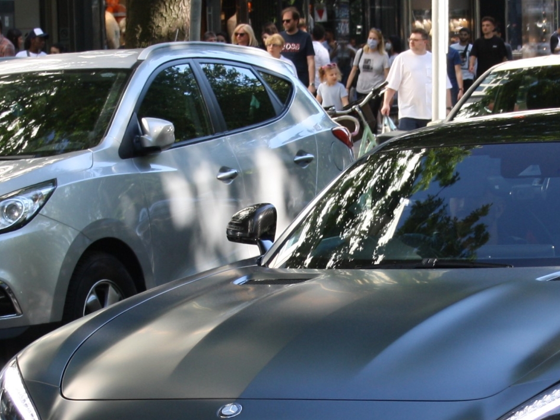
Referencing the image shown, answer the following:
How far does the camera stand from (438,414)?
4503 mm

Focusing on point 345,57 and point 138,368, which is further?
point 345,57

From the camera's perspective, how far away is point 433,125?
263 inches

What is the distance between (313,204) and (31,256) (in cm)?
339

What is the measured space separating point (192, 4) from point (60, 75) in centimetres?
502

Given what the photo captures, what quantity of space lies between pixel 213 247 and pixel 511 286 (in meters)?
5.85

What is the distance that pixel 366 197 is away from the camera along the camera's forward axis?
6.27m

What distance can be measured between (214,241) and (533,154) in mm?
5087

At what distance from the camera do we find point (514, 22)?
134ft

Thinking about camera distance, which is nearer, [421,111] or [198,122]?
[198,122]

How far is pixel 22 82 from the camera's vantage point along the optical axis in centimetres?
1104

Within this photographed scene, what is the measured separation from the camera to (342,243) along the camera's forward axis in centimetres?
607

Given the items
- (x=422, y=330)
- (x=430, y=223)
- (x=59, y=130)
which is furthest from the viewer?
(x=59, y=130)

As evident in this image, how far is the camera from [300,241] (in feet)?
20.4

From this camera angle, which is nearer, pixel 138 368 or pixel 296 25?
pixel 138 368

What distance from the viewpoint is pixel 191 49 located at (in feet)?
37.9

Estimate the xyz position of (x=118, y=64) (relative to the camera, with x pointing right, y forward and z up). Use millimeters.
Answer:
(-928, 11018, 838)

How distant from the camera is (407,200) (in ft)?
20.1

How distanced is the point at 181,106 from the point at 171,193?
2.38 ft

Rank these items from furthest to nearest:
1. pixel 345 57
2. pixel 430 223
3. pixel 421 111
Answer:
pixel 345 57, pixel 421 111, pixel 430 223

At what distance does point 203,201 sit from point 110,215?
93 centimetres

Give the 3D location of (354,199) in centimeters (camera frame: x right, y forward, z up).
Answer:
(25, 630, 4)

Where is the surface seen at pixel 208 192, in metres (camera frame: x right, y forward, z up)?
(-0.41, 11.00, 0.10)
